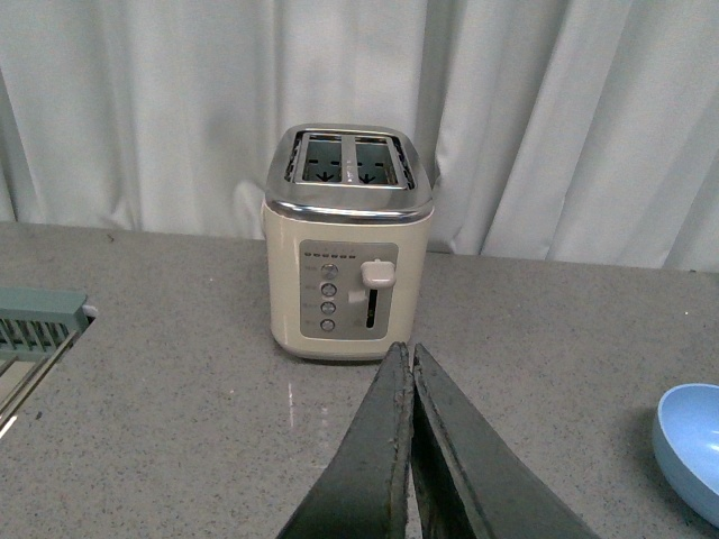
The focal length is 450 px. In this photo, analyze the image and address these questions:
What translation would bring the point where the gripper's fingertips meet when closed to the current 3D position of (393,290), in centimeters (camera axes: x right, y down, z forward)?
(2.1, -0.6, 30.6)

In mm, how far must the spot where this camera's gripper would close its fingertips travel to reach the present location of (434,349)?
413

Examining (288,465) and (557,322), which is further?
(557,322)

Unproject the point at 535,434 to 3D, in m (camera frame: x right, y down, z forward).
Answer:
(0.164, 0.147, 0.415)

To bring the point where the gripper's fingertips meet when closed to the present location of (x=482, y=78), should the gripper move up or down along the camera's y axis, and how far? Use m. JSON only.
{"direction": "up", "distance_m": 0.254}

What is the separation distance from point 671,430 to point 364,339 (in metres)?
0.288

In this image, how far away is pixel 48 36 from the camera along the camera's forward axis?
535 mm

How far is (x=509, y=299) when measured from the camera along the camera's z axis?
1.963ft

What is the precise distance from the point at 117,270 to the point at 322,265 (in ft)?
1.176

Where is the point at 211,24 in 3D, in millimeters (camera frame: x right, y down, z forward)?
(-173, -297, 523)

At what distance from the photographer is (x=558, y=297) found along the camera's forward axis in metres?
0.609

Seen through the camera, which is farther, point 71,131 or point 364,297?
point 71,131

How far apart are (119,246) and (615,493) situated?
66.6cm

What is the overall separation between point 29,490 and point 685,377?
63.5 centimetres

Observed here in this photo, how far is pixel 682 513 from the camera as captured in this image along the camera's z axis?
1.176 feet

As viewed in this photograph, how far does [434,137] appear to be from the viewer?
0.599 meters

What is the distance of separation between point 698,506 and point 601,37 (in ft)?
1.554

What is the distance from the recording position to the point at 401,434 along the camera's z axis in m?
0.071

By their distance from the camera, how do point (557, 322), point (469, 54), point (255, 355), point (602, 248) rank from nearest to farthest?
point (255, 355) < point (469, 54) < point (557, 322) < point (602, 248)

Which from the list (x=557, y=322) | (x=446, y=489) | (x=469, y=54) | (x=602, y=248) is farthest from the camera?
(x=602, y=248)

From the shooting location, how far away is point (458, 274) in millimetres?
641

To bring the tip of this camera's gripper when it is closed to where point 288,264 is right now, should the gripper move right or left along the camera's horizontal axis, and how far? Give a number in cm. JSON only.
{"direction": "left", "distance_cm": 7.2}

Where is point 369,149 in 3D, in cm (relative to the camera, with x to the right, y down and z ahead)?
(1.1, -14.2, 50.5)

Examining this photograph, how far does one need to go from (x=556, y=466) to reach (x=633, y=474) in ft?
0.217

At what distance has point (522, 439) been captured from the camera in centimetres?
41.0

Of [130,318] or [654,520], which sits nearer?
[654,520]

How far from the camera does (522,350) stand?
1.682 feet
